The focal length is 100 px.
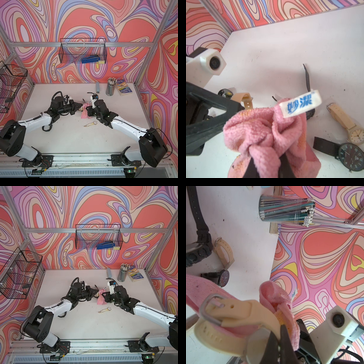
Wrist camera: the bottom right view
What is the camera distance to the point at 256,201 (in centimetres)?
33.7

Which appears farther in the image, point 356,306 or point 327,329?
point 356,306

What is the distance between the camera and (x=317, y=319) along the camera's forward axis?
0.642 m

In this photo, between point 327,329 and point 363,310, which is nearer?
point 327,329

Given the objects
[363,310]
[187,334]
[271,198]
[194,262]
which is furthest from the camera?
[363,310]

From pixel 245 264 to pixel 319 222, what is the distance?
1.925 feet

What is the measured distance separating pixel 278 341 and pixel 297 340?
1.37 inches

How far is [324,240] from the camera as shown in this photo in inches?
25.86

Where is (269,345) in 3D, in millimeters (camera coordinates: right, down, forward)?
(-3, 45, 69)

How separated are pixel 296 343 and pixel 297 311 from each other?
61.4cm

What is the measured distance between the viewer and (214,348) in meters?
0.085

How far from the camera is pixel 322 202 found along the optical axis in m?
0.536

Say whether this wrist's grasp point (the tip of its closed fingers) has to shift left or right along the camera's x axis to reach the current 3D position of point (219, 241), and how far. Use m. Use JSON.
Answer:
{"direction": "left", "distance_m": 0.116}

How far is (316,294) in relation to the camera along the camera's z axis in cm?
64.9

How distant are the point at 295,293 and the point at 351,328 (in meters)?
0.544

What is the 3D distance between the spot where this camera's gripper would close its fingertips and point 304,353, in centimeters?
9.4

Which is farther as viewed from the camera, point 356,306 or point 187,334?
point 356,306

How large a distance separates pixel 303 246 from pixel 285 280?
0.253m

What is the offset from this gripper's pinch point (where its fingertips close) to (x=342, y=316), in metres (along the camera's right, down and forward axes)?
(0.104, 0.011, 0.058)

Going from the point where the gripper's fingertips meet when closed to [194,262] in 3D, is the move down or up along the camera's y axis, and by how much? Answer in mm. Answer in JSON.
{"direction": "up", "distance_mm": 65}

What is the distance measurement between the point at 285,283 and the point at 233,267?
46.1cm

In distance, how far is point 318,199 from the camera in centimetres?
52.2

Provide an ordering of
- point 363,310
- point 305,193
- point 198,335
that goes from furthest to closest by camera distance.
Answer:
point 363,310 → point 305,193 → point 198,335

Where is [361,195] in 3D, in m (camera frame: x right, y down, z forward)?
(0.404, -0.346, 0.446)

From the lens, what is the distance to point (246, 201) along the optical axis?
29.0 cm

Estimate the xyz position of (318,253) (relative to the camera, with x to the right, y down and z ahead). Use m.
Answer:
(0.295, -0.136, 0.660)

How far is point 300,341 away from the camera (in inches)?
5.83
